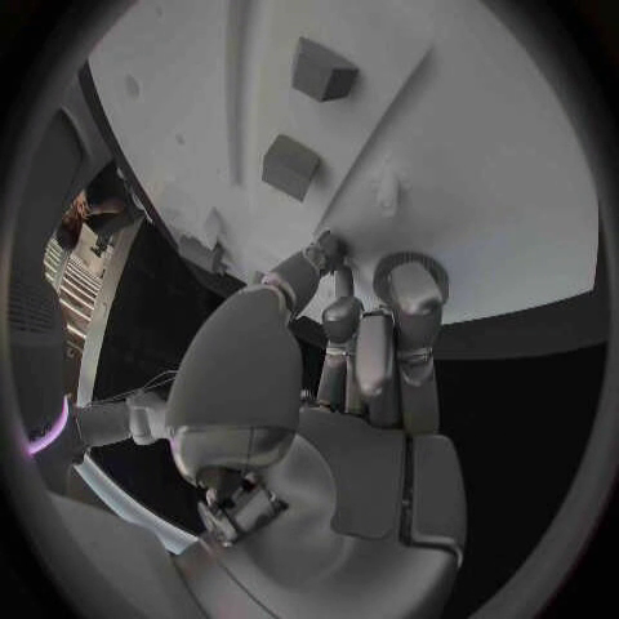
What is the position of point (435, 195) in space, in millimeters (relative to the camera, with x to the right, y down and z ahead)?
(62, -46, 69)

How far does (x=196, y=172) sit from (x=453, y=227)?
0.579 ft

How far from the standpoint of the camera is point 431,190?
6.9cm

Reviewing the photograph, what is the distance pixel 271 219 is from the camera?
0.432 ft

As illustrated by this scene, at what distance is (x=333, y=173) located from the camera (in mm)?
77

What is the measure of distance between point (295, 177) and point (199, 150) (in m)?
0.082

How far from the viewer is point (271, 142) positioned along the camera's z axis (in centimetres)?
7.2

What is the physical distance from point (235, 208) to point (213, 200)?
2.4cm

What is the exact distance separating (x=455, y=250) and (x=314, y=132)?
99 mm

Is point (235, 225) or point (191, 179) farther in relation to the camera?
point (235, 225)

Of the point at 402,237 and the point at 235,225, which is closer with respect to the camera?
the point at 402,237

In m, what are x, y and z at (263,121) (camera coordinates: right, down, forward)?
(-0.023, -0.069, 0.063)

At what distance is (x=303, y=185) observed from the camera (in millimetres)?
69

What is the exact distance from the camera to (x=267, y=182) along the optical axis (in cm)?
7.1

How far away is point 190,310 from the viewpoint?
120.6cm

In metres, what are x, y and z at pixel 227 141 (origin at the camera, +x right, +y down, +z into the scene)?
(-0.048, -0.076, 0.076)

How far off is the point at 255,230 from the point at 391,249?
0.118 meters

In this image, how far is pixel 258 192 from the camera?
0.360 ft

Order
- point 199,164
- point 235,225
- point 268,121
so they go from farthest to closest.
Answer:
point 235,225
point 199,164
point 268,121

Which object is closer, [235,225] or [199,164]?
[199,164]

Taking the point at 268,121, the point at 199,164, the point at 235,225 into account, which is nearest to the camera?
the point at 268,121

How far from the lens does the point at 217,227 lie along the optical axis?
169 millimetres
